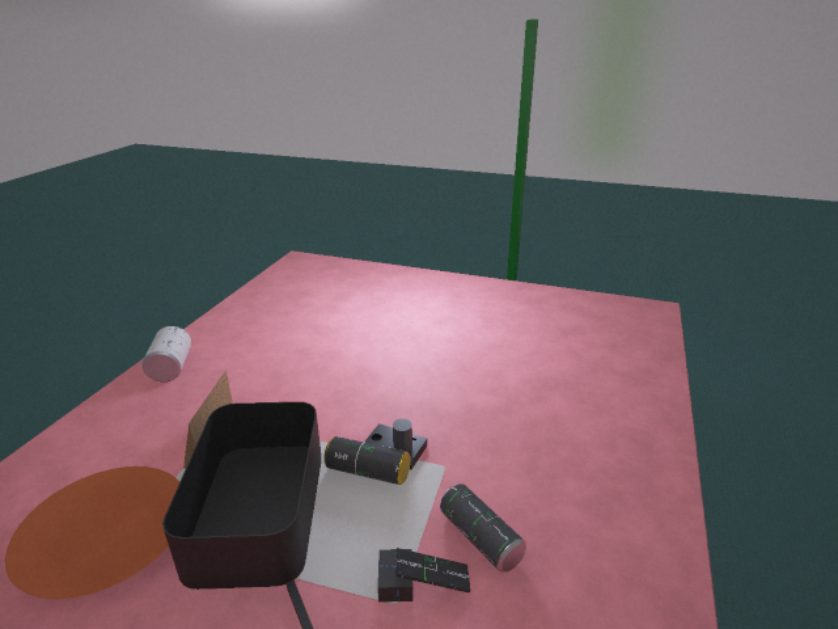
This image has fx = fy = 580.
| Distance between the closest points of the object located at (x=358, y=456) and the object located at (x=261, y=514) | 9 millimeters |
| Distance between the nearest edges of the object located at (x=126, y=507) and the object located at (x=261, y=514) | 7 millimeters |
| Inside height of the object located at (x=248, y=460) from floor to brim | 96 millimeters |
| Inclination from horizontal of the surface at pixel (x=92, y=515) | 0 degrees |
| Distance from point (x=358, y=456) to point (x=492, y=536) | 253 millimeters |
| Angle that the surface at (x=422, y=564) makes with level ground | 21 degrees |
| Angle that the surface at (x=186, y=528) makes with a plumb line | 1 degree |
